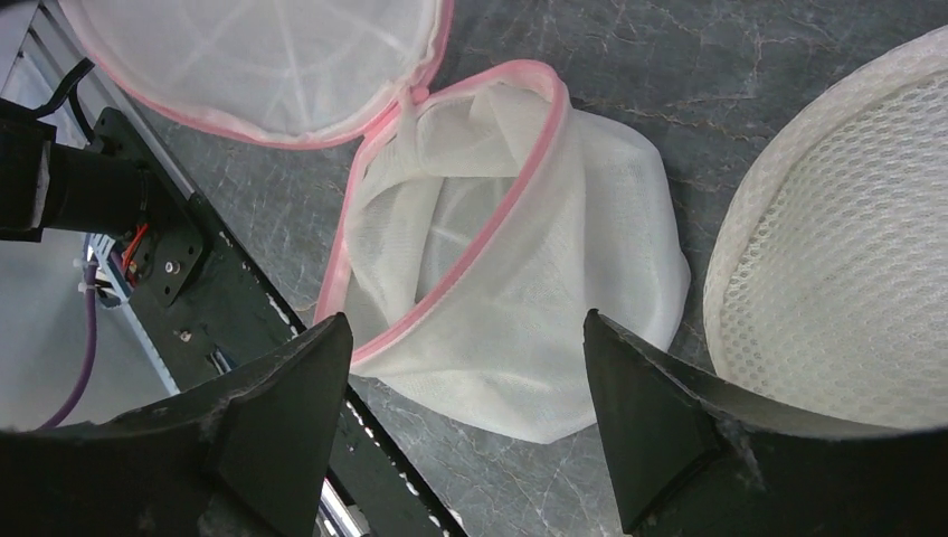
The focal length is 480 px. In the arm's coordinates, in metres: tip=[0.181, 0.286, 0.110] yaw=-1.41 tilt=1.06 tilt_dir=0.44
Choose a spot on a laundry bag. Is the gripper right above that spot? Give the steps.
Laundry bag: pixel (508, 232)
Going straight down, the gripper lands at: (539, 323)
Gap right in the image ≈ -0.002 m
Gap up in the image ≈ 0.036 m
Image right, in the arm's axes = (cos(yaw), sin(yaw)) = (cos(-1.41), sin(-1.41)) = (0.160, -0.987)
Image up, in the arm's axes = (-sin(yaw), cos(yaw)) = (0.987, 0.160)
Move = gap right · image right + gap up · image up = -0.002 · (0.160, -0.987) + 0.036 · (0.987, 0.160) = (0.035, 0.008) m
New position = tip + move = (0.181, 0.286) + (0.035, 0.008) = (0.216, 0.294) m
Length of the move = √(0.035² + 0.008²) = 0.036 m
Lined up (within 0.02 m)? 0.036 ≥ 0.02, so no
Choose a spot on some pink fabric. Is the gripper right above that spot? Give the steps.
Pink fabric: pixel (528, 73)
Going straight down, the gripper lands at: (539, 323)
Gap right in the image ≈ 0.000 m
Gap up in the image ≈ 0.111 m
Image right, in the arm's axes = (cos(yaw), sin(yaw)) = (cos(-1.41), sin(-1.41)) = (0.160, -0.987)
Image up, in the arm's axes = (-sin(yaw), cos(yaw)) = (0.987, 0.160)
Move = gap right · image right + gap up · image up = 0.000 · (0.160, -0.987) + 0.111 · (0.987, 0.160) = (0.110, 0.018) m
New position = tip + move = (0.181, 0.286) + (0.110, 0.018) = (0.291, 0.304) m
Length of the move = √(0.110² + 0.018²) = 0.111 m
Lined up (within 0.02 m)? 0.111 ≥ 0.02, so no
